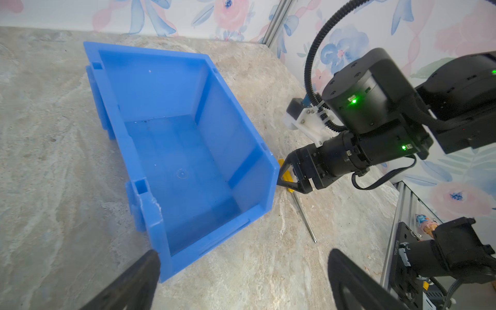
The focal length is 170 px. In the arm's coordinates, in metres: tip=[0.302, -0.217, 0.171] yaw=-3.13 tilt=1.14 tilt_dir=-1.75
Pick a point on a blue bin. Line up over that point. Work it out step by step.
Blue bin: pixel (202, 166)
Where the gripper would land: (192, 280)
Gap right in the picture ≈ -0.009 m, after correcting for the viewing angle (in raw pixels, the point is right of the landing spot)
Gap up in the picture ≈ 0.151 m
Picture right, in the arm's axes = (cos(yaw), sin(yaw)) = (cos(-3.13), sin(-3.13)) = (-1.000, -0.012)
Picture up, in the arm's axes = (-sin(yaw), cos(yaw)) = (0.012, -1.000)
Move = gap right × picture right + gap up × picture up = -0.009 × (-1.000, -0.012) + 0.151 × (0.012, -1.000) = (0.011, -0.151) m
Target = tip + move = (0.302, -0.217) + (0.011, -0.151) = (0.313, -0.368) m
Distance to move = √(0.011² + (-0.151)²) = 0.151 m
Lined up already (within 0.02 m)? 0.151 ≥ 0.02, so no
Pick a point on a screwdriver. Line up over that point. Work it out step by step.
Screwdriver: pixel (286, 177)
Where the gripper would land: (192, 280)
Gap right in the picture ≈ 0.147 m
Gap up in the picture ≈ 0.154 m
Picture right, in the arm's axes = (cos(yaw), sin(yaw)) = (cos(-3.13), sin(-3.13)) = (-1.000, -0.012)
Picture up, in the arm's axes = (-sin(yaw), cos(yaw)) = (0.012, -1.000)
Move = gap right × picture right + gap up × picture up = 0.147 × (-1.000, -0.012) + 0.154 × (0.012, -1.000) = (-0.145, -0.156) m
Target = tip + move = (0.302, -0.217) + (-0.145, -0.156) = (0.157, -0.373) m
Distance to move = √((-0.145)² + (-0.156)²) = 0.213 m
Lined up already (within 0.02 m)? 0.213 ≥ 0.02, so no
